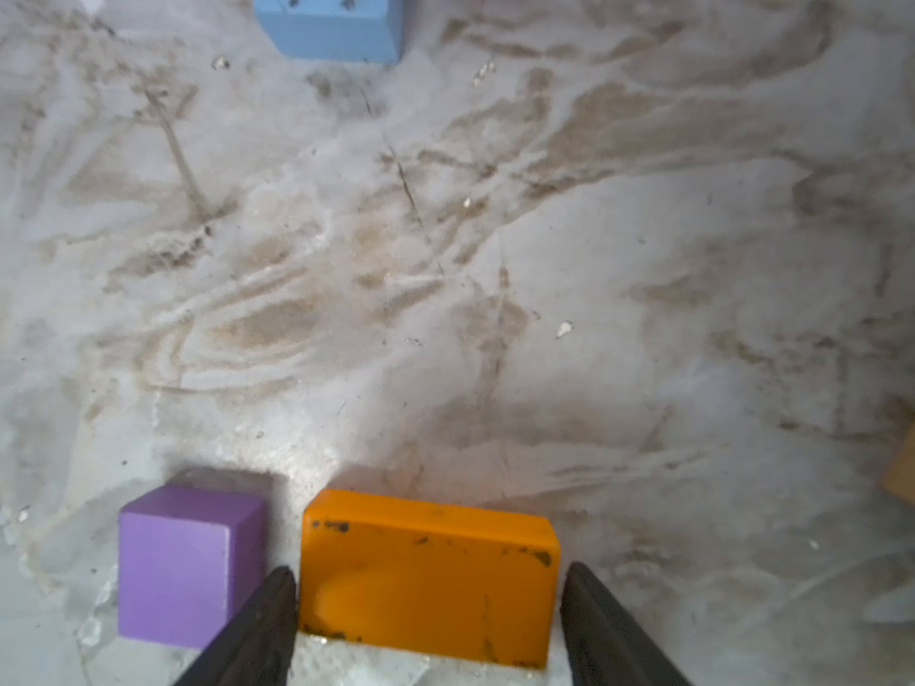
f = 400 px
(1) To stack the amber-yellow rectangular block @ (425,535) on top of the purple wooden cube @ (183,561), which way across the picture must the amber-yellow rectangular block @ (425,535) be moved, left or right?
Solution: Left.
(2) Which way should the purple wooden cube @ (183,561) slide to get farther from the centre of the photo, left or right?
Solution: Left.
